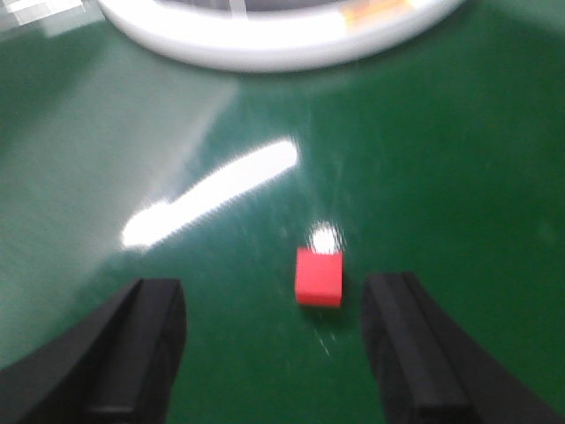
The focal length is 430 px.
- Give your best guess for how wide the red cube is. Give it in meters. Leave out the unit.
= 0.034
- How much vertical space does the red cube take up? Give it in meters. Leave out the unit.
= 0.034
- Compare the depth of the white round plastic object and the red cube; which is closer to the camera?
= red cube
